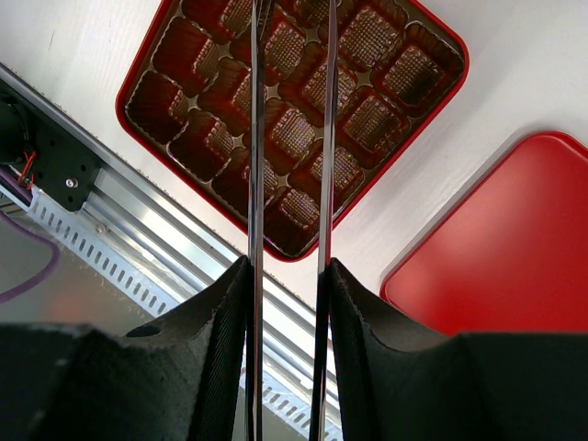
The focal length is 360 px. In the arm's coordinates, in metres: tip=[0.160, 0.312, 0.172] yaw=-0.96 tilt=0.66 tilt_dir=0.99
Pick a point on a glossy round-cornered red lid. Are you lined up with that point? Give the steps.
Glossy round-cornered red lid: pixel (503, 266)
Where the gripper would land if it went straight down: (334, 205)
Offset right in the image ≈ 0.125 m
Offset up in the image ≈ -0.051 m
Image right, in the arm's axes = (cos(yaw), sin(yaw)) = (cos(-0.96), sin(-0.96)) = (0.574, -0.819)
Image up, in the arm's axes = (-sin(yaw), cos(yaw)) = (0.819, 0.574)
Move = offset right * image right + offset up * image up = 0.125 * (0.574, -0.819) + (-0.051) * (0.819, 0.574) = (0.030, -0.132) m
Goal = tip + move = (0.160, 0.312) + (0.030, -0.132) = (0.190, 0.180) m
Distance to move = sqrt(0.030^2 + (-0.132)^2) = 0.135 m
Lined up (within 0.02 m)? 0.135 >= 0.02, so no
